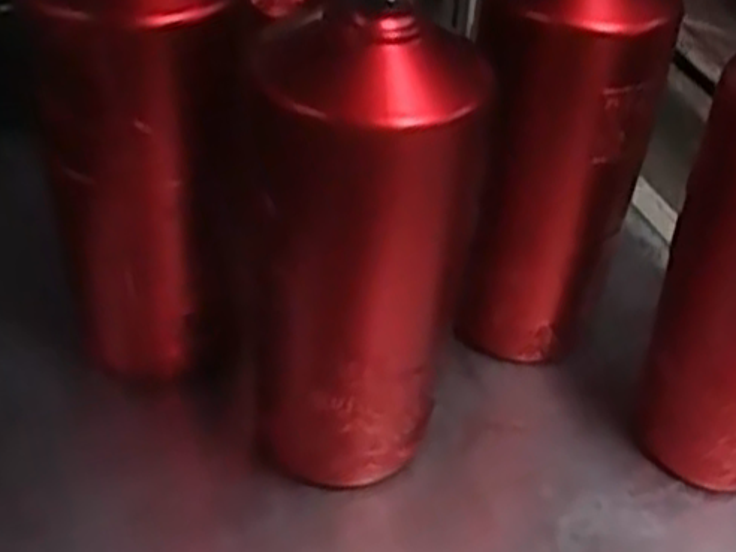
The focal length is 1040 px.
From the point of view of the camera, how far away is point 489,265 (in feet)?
1.560

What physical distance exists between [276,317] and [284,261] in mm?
29

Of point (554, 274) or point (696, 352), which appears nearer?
point (696, 352)

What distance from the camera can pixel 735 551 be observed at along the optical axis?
43.6 cm

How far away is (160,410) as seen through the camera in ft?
1.580

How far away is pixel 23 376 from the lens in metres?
0.507

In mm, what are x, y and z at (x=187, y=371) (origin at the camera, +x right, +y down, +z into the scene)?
(-81, 43, 481)

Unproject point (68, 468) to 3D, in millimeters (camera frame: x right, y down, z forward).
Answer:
(-127, 82, 459)

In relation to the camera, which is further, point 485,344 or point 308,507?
point 485,344

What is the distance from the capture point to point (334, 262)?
1.269ft

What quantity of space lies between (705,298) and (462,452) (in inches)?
5.14

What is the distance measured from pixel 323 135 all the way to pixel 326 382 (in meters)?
0.108

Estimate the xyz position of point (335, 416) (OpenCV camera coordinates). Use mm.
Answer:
(-13, 57, 423)

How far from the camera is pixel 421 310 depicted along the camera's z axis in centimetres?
38.7

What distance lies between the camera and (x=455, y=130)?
0.349 m

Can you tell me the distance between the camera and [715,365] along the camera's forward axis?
43.1cm

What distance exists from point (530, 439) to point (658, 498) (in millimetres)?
64

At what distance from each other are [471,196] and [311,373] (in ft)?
0.321

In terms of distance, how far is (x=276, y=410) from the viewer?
1.437 feet

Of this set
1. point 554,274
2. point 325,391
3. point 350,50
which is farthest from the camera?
point 554,274

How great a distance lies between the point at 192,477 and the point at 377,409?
0.303ft

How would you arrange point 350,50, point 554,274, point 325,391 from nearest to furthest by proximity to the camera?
point 350,50 → point 325,391 → point 554,274

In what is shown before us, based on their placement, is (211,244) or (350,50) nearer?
(350,50)
